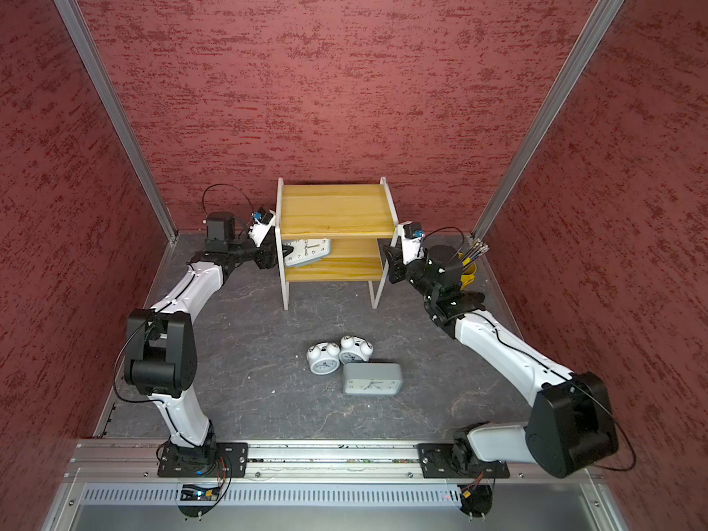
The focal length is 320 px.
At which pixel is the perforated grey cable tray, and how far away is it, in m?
(444, 494), 0.720 m
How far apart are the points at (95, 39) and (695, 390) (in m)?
1.438
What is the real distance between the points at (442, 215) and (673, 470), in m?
0.852
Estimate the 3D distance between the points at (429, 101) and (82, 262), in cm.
99.4
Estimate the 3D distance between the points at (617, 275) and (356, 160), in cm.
71.2
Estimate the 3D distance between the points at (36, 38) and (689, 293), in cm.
134.3
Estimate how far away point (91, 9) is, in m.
0.730
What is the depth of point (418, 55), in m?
0.790
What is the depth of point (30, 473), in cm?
64.4
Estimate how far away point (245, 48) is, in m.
0.782
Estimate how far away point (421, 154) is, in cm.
100.9
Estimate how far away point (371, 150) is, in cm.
99.3
